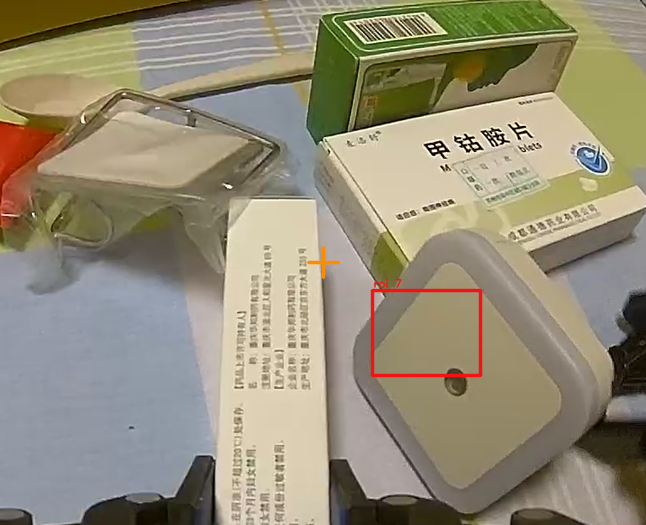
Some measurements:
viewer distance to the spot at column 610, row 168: 239 mm
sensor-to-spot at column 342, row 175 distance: 215 mm
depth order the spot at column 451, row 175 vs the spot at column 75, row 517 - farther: The spot at column 451, row 175
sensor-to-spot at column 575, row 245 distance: 224 mm
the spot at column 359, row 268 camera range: 221 mm
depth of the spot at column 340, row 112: 227 mm
